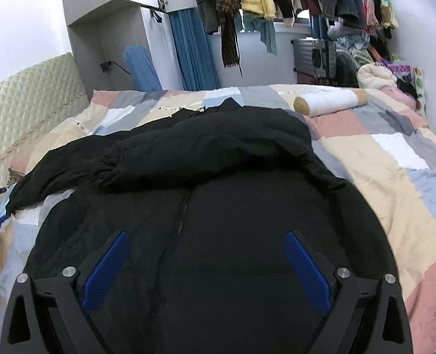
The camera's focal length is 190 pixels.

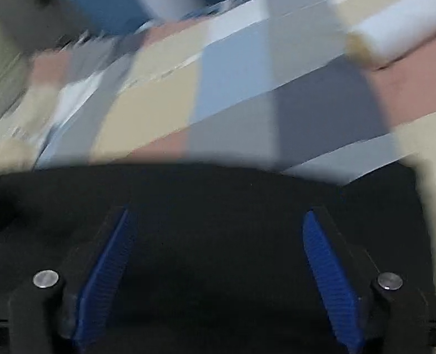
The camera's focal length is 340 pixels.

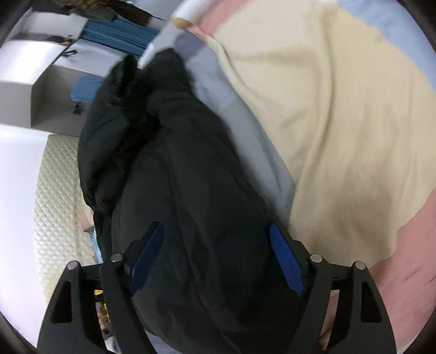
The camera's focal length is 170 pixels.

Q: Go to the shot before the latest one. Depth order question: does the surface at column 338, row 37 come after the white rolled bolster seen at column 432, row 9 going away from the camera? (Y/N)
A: Y
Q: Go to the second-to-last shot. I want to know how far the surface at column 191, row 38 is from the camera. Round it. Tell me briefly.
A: Approximately 87 centimetres.
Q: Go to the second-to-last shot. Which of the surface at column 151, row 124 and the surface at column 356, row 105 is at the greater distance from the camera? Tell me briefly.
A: The more distant is the surface at column 151, row 124.
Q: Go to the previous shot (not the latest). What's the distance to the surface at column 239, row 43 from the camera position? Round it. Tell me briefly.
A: Around 73 centimetres.
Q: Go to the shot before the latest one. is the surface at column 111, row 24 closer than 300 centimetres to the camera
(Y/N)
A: Y
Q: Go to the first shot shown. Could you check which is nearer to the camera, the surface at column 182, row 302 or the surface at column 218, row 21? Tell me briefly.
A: the surface at column 182, row 302
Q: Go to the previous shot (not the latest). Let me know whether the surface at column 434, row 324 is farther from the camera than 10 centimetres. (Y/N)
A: N
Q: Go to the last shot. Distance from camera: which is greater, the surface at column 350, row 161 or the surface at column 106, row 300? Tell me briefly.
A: That's the surface at column 350, row 161.
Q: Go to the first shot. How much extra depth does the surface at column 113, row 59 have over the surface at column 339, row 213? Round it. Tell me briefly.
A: It's 104 centimetres farther away.
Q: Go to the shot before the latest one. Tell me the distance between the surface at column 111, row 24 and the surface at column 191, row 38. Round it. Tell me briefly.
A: About 49 centimetres apart.
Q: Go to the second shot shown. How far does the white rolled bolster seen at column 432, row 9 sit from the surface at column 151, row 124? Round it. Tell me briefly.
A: Estimated: 58 centimetres.
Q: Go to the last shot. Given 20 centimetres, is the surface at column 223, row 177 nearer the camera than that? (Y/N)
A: Y
